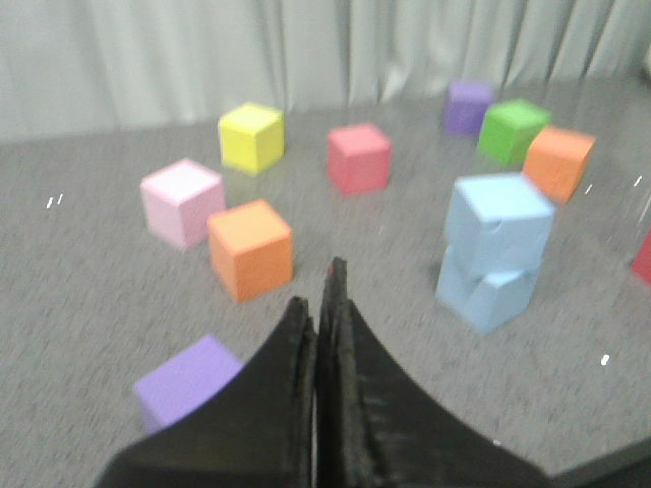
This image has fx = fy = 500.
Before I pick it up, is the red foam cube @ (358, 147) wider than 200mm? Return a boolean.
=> False
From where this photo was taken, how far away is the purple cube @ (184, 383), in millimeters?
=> 326mm.
